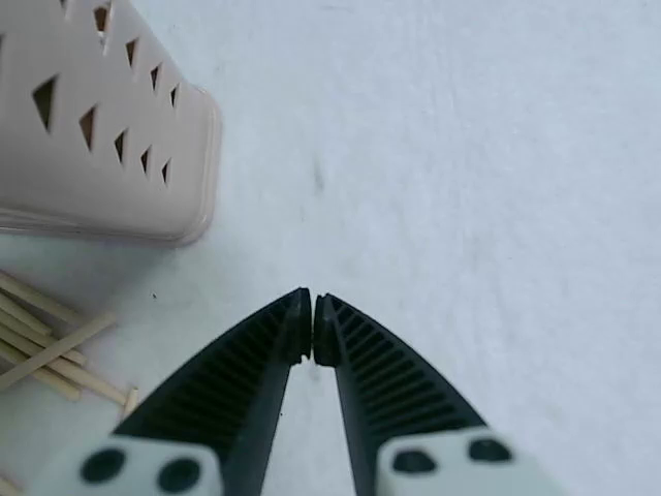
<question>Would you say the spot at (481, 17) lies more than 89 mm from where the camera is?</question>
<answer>Yep</answer>
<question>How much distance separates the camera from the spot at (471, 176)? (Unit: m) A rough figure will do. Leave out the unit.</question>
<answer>0.21</answer>
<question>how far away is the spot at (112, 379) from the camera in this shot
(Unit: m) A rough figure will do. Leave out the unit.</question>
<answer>0.21</answer>
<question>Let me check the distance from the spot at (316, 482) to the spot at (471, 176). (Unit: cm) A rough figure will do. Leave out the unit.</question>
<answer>15</answer>
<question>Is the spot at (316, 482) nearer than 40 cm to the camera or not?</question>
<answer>Yep</answer>
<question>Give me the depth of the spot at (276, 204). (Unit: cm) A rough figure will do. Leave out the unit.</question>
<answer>22</answer>
